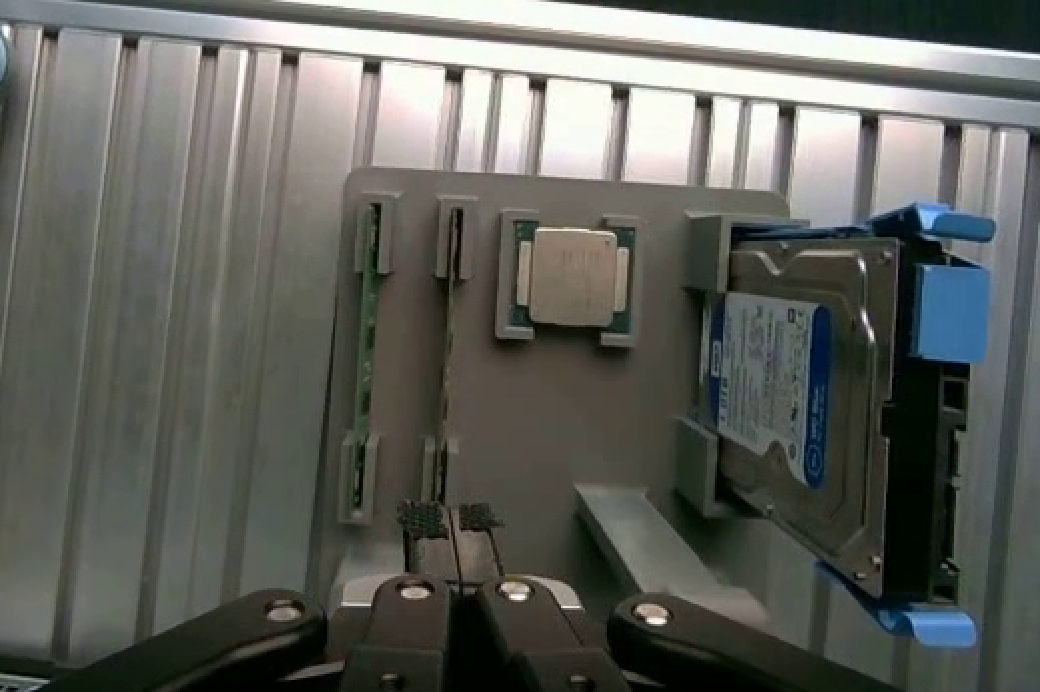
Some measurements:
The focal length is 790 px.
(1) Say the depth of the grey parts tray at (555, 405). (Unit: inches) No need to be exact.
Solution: Maybe 14 inches.
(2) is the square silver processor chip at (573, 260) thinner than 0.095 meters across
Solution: Yes
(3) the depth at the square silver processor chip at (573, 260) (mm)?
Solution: Somewhere near 354 millimeters.
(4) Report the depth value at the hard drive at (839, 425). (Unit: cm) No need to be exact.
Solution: About 24 centimeters from the camera.
